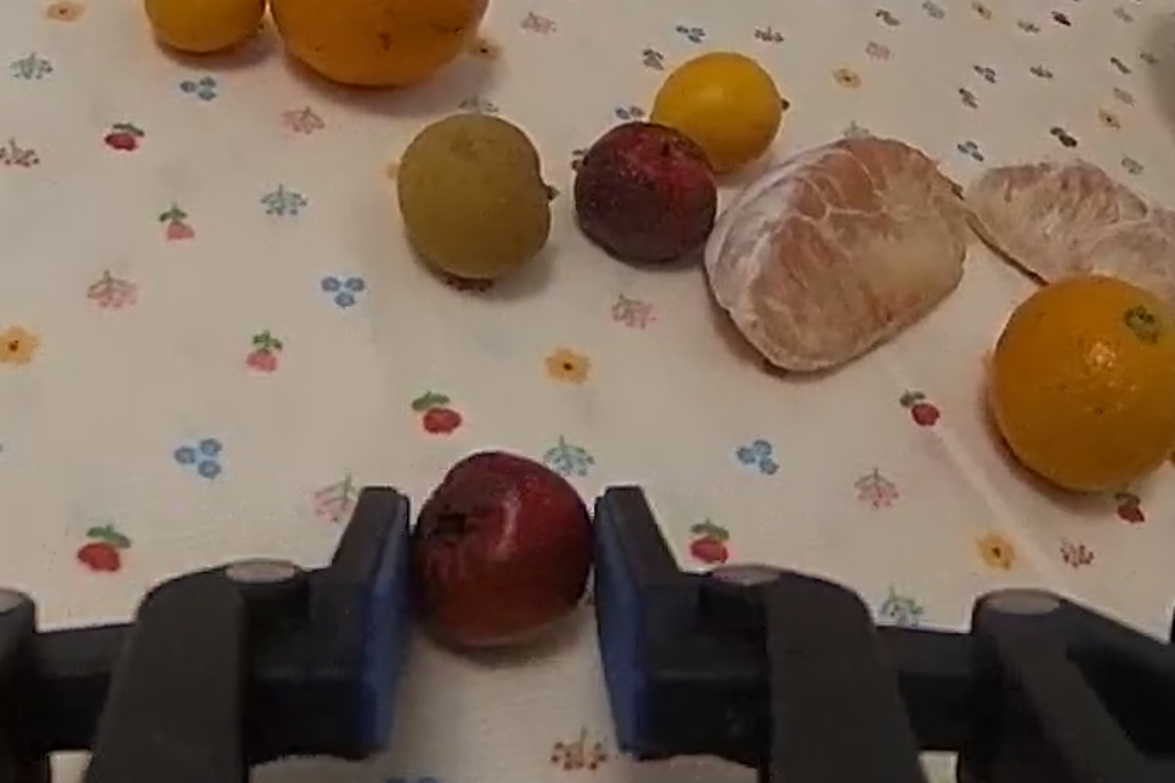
**Please report the distance between the lens and the small brownish-green round fruit at (470,176).**
Around 20.7 cm.

**Give your best guess for how wide the small brownish-green round fruit at (470,176) is.**
Around 2.4 cm.

